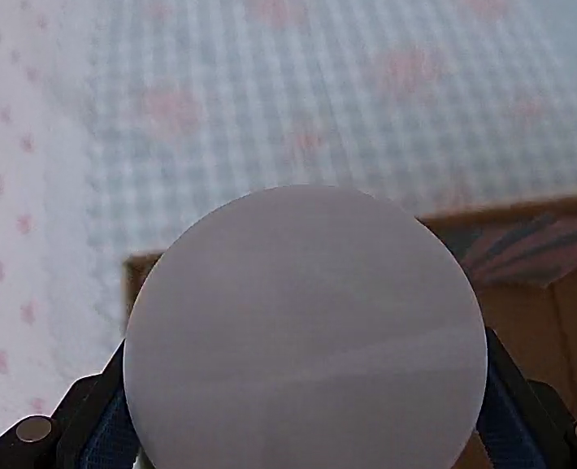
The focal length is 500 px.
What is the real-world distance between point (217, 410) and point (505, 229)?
0.17 meters

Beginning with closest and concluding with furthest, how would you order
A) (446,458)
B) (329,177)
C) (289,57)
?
(446,458) → (329,177) → (289,57)

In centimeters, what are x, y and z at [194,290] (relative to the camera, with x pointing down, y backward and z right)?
(0.9, -8.2, -1.6)

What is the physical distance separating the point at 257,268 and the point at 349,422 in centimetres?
2.9

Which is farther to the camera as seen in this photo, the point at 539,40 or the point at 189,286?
the point at 539,40

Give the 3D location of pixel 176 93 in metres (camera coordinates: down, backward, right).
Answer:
(-0.097, -0.330, -0.078)

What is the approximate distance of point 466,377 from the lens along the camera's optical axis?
0.244ft

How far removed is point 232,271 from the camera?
3.20 inches

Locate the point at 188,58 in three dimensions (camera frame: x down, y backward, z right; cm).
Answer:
(-12.5, -34.0, -7.3)

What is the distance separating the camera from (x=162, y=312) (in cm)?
8.2

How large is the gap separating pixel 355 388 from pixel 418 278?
21 mm

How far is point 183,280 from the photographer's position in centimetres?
8.3

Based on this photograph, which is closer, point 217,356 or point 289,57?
point 217,356

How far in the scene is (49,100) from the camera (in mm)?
333

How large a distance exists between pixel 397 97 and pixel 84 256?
0.755 feet

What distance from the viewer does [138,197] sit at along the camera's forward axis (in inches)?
12.05

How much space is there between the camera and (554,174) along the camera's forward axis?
304 millimetres

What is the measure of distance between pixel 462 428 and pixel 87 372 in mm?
253

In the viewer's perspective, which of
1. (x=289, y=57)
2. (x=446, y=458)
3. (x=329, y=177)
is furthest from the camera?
(x=289, y=57)

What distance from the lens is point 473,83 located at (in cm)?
32.8

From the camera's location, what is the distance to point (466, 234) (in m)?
0.20

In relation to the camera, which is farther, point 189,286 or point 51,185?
point 51,185

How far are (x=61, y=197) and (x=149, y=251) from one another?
2.99 inches
